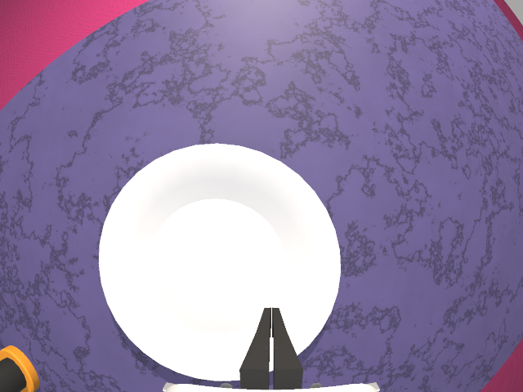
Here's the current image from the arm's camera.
Question: How far does the spot at x=100, y=391 sit from the gripper fingertips?
1. 7 inches 2. 13 inches
Answer: 2. 13 inches

Question: How far does the plate at x=216, y=258 sit from the gripper fingertips?
1. 5 inches 2. 2 inches 3. 3 inches 4. 1 inch
Answer: 1. 5 inches

Question: How far does the spot at x=159, y=383 sit from the gripper fingertips?
1. 6 inches 2. 14 inches 3. 9 inches 4. 22 inches
Answer: 3. 9 inches

Question: How far does the spot at x=35, y=284 sit from the gripper fingertips?
1. 13 inches 2. 9 inches 3. 7 inches
Answer: 1. 13 inches

